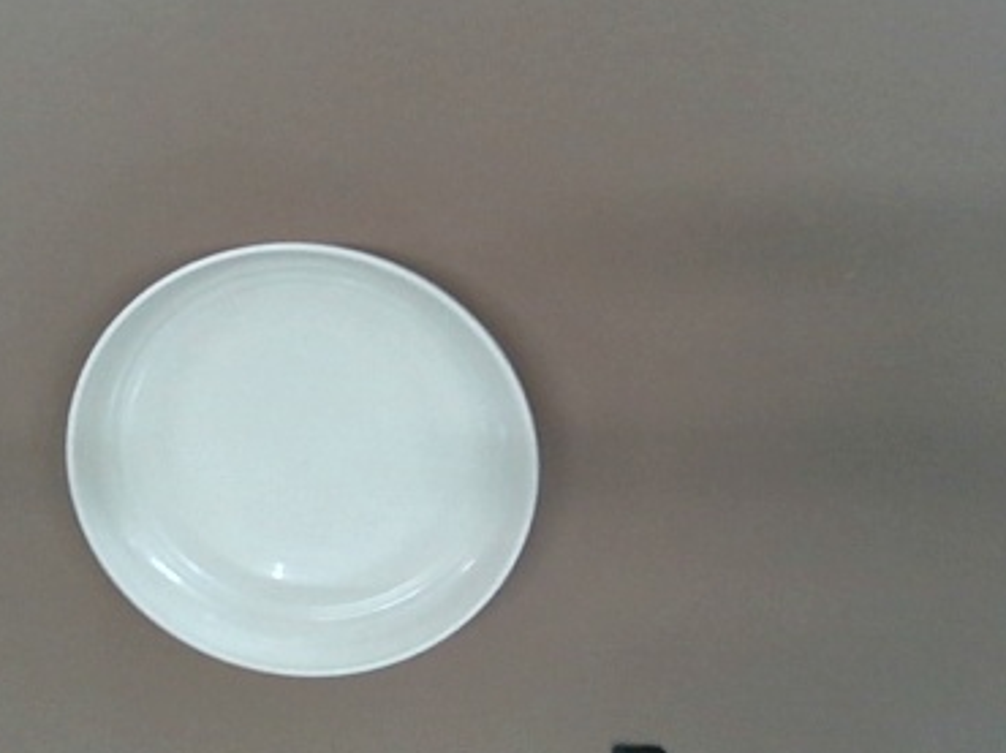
The plate at <303, 460> is roughly 20 centimetres across.
The depth of the plate at <303, 460> is 46 centimetres.
